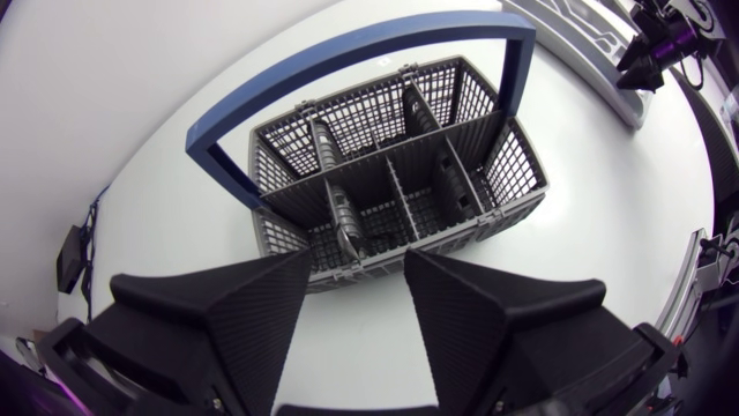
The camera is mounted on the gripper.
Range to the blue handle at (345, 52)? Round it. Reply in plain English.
From the lens, the blue handle at (345, 52) is about 4in away.

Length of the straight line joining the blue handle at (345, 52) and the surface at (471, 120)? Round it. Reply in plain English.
distance from the blue handle at (345, 52) to the surface at (471, 120) is roughly 5in

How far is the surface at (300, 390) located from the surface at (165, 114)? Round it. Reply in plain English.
The surface at (300, 390) and the surface at (165, 114) sit about 24in from each other.

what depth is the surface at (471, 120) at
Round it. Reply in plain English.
The camera sees the surface at (471, 120) at a depth of 7in.

